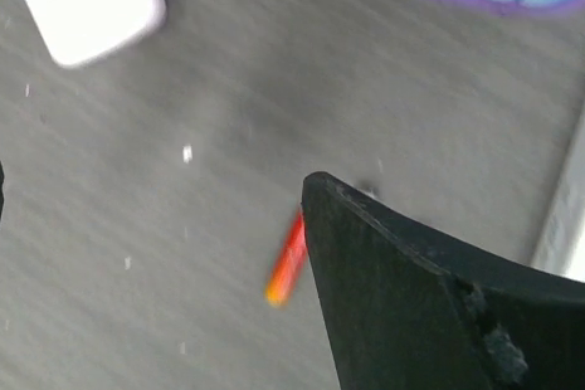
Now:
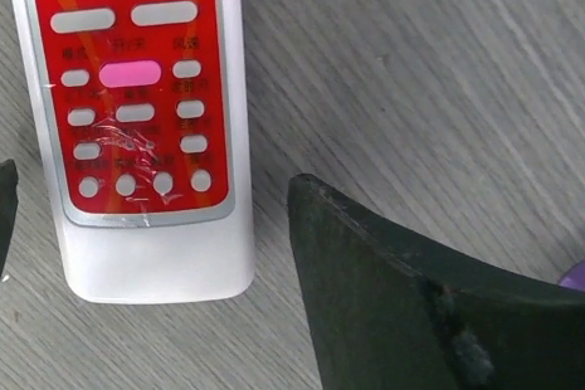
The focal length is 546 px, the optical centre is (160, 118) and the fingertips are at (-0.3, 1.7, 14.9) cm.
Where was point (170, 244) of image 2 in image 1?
out of view
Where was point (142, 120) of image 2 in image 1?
out of view
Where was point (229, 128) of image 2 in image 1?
out of view
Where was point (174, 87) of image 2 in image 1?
out of view
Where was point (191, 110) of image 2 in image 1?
out of view
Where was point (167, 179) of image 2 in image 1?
out of view
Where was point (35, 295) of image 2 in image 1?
[48, 95]
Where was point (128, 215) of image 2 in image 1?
out of view
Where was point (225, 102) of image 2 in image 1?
out of view
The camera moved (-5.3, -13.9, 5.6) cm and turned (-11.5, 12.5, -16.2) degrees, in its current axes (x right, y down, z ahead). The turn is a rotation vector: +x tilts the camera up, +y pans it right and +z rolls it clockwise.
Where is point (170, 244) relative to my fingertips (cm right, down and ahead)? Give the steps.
Match in image 1: out of view, so can't triangulate
Estimated depth ~ 14.6 cm
Right of the camera = (x - centre x) * depth / focal length = (170 - 160) * 14.6 / 546 = 0.3 cm
Down from the camera = (y - centre y) * depth / focal length = (244 - 118) * 14.6 / 546 = 3.4 cm
From the fingertips = (right, down, depth) - fingertips = (0.3, 3.4, 14.6) - (-0.3, 1.7, 14.9) = (0.6, 1.7, -0.3) cm
Between the fingers? yes
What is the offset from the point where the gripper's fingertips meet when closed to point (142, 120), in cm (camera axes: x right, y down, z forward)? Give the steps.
Match in image 1: out of view, so can't triangulate
Estimated depth ~ 13.3 cm
Right of the camera = (x - centre x) * depth / focal length = (142 - 160) * 13.3 / 546 = -0.4 cm
Down from the camera = (y - centre y) * depth / focal length = (120 - 118) * 13.3 / 546 = 0.0 cm
From the fingertips = (right, down, depth) - fingertips = (-0.4, 0.0, 13.3) - (-0.3, 1.7, 14.9) = (-0.1, -1.7, -1.6) cm
Between the fingers? no
